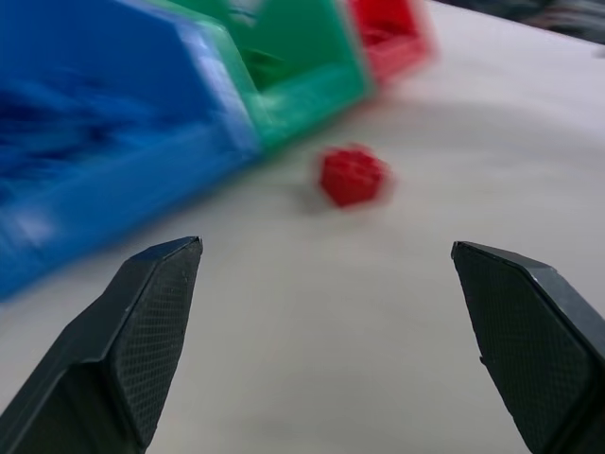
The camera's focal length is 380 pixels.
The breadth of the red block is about 4.0 cm.
